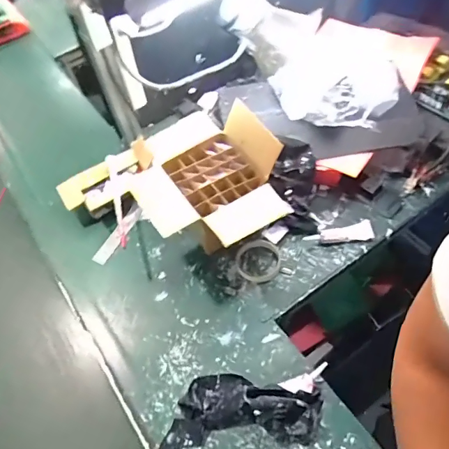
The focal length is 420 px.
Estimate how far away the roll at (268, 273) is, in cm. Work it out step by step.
Edges: (234, 261), (281, 261)
Physical size ≈ 9.1 cm
Size in the image = 281 - 234 = 47 px
Depth = focal length · physical size / size in the image = 420 · 9.1 / 47 = 81.3 cm
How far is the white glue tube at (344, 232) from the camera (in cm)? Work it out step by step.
Edges: (303, 240), (371, 223)
Physical size ≈ 13.9 cm
Size in the image = √((371 - 303)² + (240 - 223)²) = 70 px
Depth = focal length · physical size / size in the image = 420 · 13.9 / 70 = 83.4 cm
